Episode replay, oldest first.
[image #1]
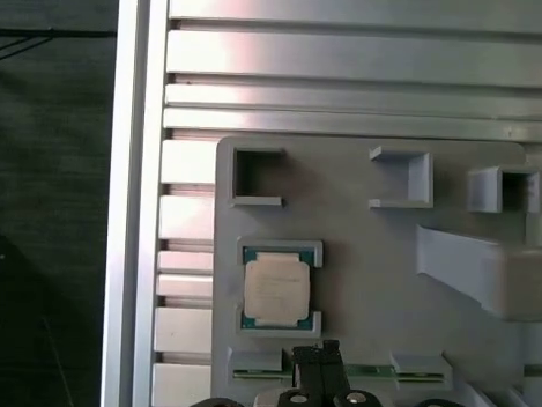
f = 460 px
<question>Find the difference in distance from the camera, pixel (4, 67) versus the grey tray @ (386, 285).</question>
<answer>That's about 89.7 cm.</answer>
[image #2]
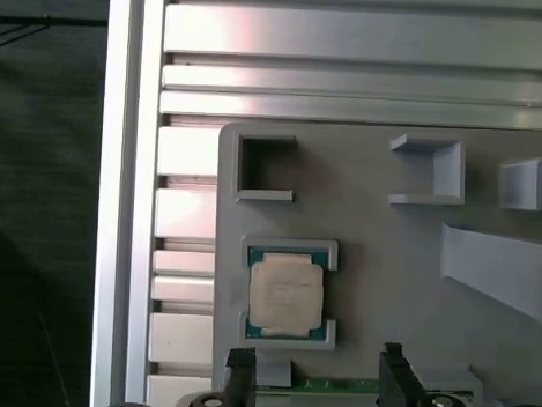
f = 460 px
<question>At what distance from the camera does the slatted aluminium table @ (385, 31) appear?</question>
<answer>I'd estimate 28.8 cm.</answer>
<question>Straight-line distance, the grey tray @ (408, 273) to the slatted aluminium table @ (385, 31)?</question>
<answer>roughly 15.5 cm</answer>
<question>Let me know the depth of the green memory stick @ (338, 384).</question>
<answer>About 27.7 cm.</answer>
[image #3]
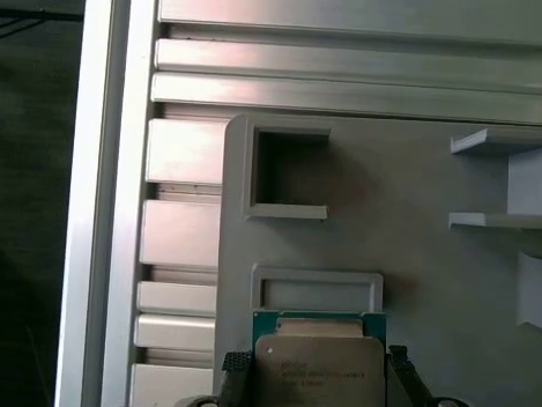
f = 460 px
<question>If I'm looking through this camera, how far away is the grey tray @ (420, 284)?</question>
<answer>That's 21.3 cm.</answer>
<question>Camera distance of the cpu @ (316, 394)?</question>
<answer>Close to 15.0 cm.</answer>
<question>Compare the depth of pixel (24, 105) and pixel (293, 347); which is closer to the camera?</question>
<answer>Pixel (293, 347) is closer.</answer>
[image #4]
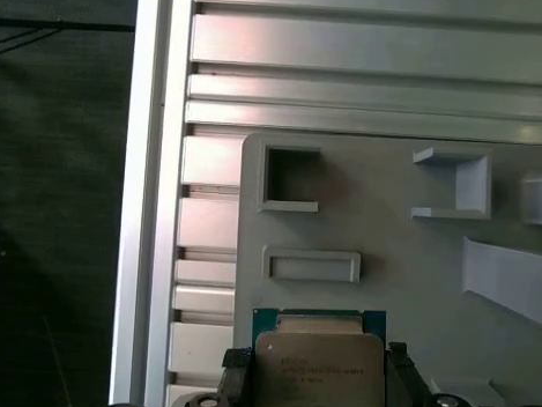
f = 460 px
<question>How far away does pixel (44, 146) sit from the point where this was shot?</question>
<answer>That's 117.8 cm.</answer>
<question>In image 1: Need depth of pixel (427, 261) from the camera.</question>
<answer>Approximately 30.2 cm.</answer>
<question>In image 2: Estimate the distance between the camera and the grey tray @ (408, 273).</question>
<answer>It's roughly 28.4 cm from the lens.</answer>
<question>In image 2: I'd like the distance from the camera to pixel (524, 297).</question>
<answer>About 18.6 cm from the camera.</answer>
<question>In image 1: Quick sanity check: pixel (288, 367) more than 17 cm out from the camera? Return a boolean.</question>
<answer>true</answer>
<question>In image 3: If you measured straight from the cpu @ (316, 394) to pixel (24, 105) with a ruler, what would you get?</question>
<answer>approx 117.4 cm</answer>
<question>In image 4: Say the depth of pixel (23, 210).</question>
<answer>That's 117.7 cm.</answer>
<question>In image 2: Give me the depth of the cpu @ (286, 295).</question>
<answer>27.3 cm from the camera.</answer>
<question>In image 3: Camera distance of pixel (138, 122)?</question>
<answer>Close to 22.7 cm.</answer>
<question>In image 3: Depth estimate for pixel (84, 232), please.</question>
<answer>I'd say 22.8 cm.</answer>
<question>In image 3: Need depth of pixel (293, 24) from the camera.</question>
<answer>Pixel (293, 24) sits about 22.3 cm away.</answer>
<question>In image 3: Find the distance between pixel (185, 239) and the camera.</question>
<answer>I'd estimate 22.6 cm.</answer>
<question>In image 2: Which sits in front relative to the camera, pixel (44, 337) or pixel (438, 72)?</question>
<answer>That's pixel (438, 72).</answer>
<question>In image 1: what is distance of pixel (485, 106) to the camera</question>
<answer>Somewhere near 32.1 cm.</answer>
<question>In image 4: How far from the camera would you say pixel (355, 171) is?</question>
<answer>Estimated at 28.6 cm.</answer>
